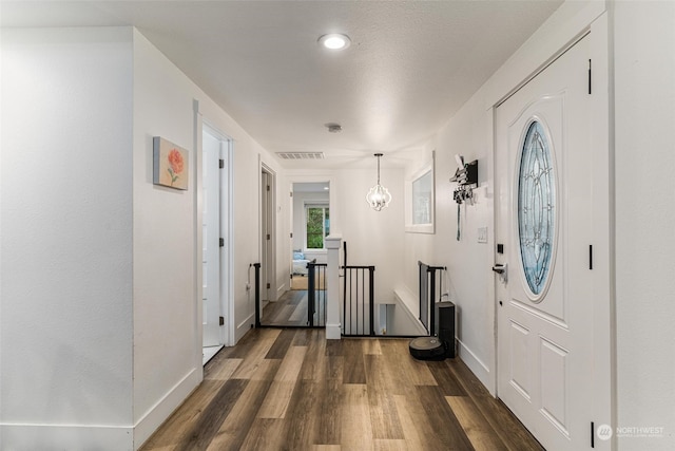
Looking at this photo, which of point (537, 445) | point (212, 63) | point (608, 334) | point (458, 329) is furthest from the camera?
point (458, 329)

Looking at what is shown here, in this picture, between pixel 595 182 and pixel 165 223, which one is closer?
pixel 595 182

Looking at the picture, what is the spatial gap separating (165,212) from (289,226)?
4471mm

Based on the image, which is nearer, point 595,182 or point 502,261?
point 595,182

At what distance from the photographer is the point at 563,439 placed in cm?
170

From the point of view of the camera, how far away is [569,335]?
166 centimetres

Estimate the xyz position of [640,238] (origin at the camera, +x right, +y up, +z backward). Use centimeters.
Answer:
(116, -5, -126)

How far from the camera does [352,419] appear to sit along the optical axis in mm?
2150

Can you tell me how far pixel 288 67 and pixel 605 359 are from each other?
2424 millimetres

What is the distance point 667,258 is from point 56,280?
2.85 metres

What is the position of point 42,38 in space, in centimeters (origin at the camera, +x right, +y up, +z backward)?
(-169, 107, -188)

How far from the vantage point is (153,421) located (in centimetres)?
202

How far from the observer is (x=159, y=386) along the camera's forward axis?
2111 mm

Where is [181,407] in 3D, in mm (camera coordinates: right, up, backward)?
(-1099, -1281, -2320)

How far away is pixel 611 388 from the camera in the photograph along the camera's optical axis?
4.55 feet

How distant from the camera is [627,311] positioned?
4.33 ft

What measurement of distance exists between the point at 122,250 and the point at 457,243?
2.84m

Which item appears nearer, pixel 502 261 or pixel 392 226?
pixel 502 261

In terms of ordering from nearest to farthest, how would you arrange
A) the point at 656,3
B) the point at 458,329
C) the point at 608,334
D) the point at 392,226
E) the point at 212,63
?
the point at 656,3
the point at 608,334
the point at 212,63
the point at 458,329
the point at 392,226

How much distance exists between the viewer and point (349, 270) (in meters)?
6.75

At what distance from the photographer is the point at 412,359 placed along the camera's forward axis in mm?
3164

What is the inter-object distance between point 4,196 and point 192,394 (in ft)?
5.79

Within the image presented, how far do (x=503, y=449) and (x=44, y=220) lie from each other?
2905 mm
